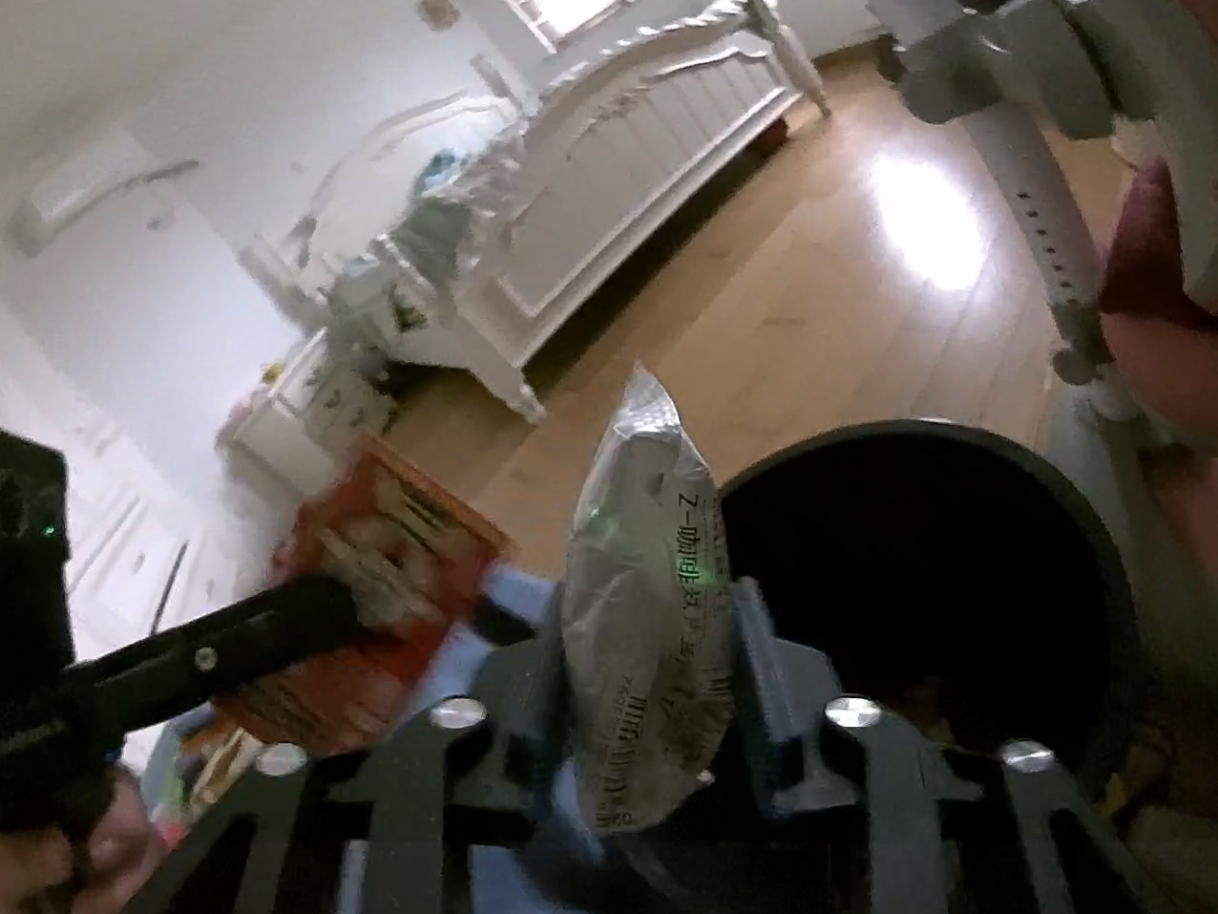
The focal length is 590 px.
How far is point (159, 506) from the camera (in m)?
1.607
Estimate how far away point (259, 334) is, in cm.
267.7
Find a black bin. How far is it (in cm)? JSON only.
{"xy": [914, 551], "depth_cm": 37.3}
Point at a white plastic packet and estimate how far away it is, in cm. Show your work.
Position in the image: (649, 582)
Edge pixels: (562, 604), (729, 593)
Size in the image = sqrt((729 - 562)^2 + (604 - 593)^2) = 167 px
Physical size: about 3.1 cm
Distance = focal length * physical size / size in the image = 590 * 3.1 / 167 = 11.0 cm
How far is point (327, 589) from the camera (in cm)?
15.3
